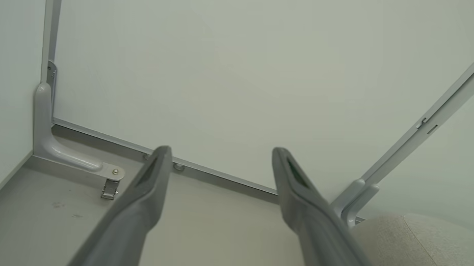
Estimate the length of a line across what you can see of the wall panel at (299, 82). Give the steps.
True size ≈ 102.9 cm
Edges: (58, 82), (453, 82)
Size in the image = 453 - 58 = 395 px
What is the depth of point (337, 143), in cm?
74.2
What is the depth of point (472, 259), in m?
0.461
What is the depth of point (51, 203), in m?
0.574
